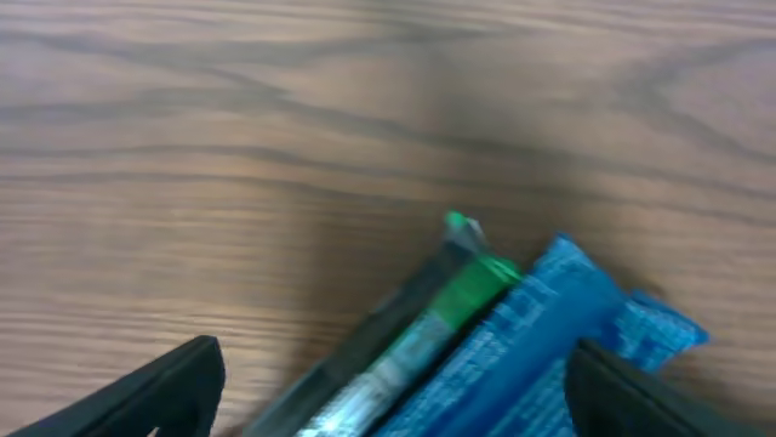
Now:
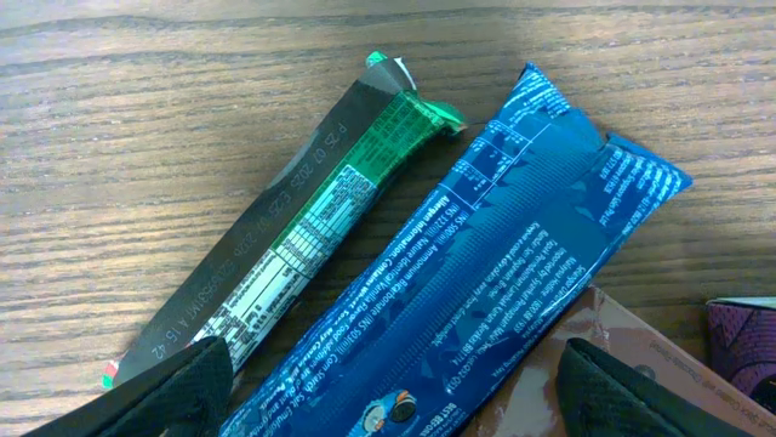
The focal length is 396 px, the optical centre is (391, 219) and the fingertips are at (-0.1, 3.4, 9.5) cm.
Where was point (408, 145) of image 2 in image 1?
[479, 296]
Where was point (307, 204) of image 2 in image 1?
[396, 341]
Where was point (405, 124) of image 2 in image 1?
[478, 279]
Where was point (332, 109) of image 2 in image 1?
[422, 260]
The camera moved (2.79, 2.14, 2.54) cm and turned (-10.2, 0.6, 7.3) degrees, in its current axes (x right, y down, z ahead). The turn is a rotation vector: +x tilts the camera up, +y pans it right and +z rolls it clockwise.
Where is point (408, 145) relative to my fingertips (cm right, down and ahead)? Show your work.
In image 1: (479, 296)
Lens distortion: small
Corrected for the turn = (479, 296) rotated by (10.2, -0.6, -7.3) degrees = (478, 213)
Disparity in x = 478 - 408 = 70 px
Pixels from centre = 478 - 391 = 87 px
Depth = (focal length * move right - pixels from centre * move ahead) / disparity = (396 * 2.79 - 87 * 2.54) / 70 = (1104.84 - 220.98) / 70 = 883.86 / 70 = 12.6 cm
Right of the camera = (x - centre x) * depth / focal length = (408 - 391) * 12.6 / 396 = 0.5 cm
Down from the camera = (y - centre y) * depth / focal length = (145 - 219) * 12.6 / 396 = -2.4 cm
Offset = (right, down, depth) - fingertips = (0.5, -2.4, 12.6) - (-0.1, 3.4, 9.5) = (0.6, -5.8, 3.1) cm
If I closed now, would that point be between the fingertips? no
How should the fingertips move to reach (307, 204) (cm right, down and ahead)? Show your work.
In image 1: (396, 341)
Lens distortion: small
Corrected for the turn = (396, 341) rotated by (10.2, -0.6, -7.3) degrees = (402, 266)
Disparity in x = 402 - 307 = 95 px
Pixels from centre = 402 - 391 = 11 px
Depth = (focal length * move right - pixels from centre * move ahead) / disparity = (396 * 2.79 - 11 * 2.54) / 95 = (1104.84 - 27.94) / 95 = 1076.9 / 95 = 11.3 cm
Right of the camera = (x - centre x) * depth / focal length = (307 - 391) * 11.3 / 396 = -2.4 cm
Down from the camera = (y - centre y) * depth / focal length = (204 - 219) * 11.3 / 396 = -0.4 cm
Offset = (right, down, depth) - fingertips = (-2.4, -0.4, 11.3) - (-0.1, 3.4, 9.5) = (-2.3, -3.8, 1.8) cm
If I closed now, would that point be between the fingertips? no
